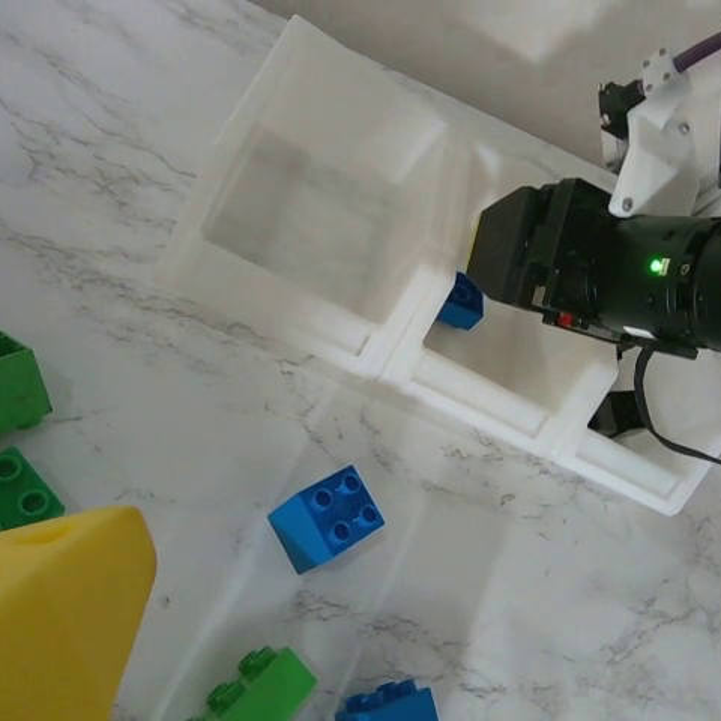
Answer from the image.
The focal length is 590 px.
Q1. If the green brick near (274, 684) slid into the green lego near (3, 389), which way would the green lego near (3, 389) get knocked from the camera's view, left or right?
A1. Left

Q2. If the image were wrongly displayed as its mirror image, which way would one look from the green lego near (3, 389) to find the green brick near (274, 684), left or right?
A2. Left

